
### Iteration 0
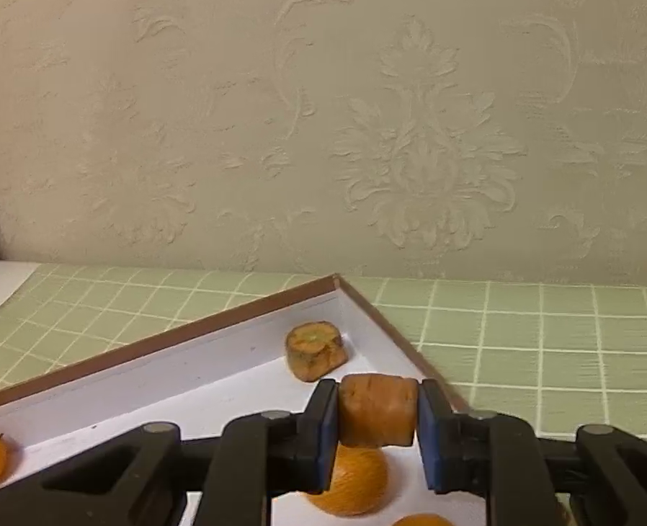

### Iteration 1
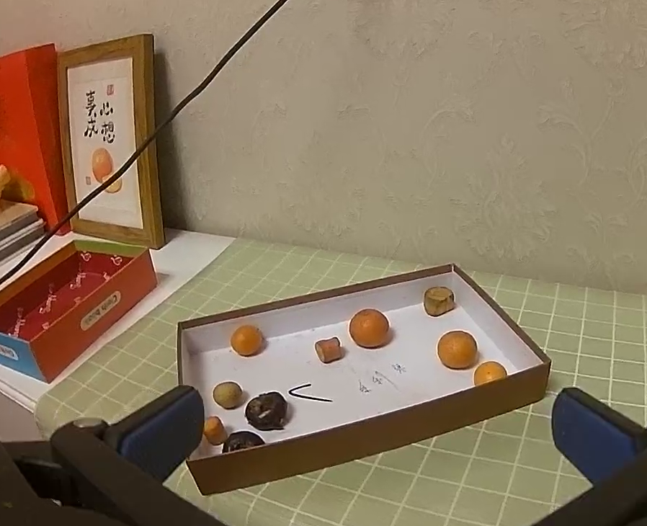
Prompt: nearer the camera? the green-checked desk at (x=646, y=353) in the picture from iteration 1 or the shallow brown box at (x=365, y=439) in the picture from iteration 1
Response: The shallow brown box

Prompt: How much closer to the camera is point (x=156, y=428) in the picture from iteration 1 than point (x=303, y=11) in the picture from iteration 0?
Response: 21.5 cm

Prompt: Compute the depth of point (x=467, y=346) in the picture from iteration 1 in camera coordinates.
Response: 49.1 cm

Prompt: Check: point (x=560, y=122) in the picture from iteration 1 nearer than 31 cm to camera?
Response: No

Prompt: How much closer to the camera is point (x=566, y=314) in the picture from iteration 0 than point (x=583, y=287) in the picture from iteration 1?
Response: 28.6 cm

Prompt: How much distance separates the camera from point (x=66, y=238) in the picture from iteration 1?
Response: 92.1 cm

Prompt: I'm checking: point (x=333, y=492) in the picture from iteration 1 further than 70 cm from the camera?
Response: No

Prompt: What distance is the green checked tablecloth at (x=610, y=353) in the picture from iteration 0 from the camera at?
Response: 27.4 cm

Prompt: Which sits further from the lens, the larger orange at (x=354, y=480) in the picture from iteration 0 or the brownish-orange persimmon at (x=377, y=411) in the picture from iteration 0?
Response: The larger orange

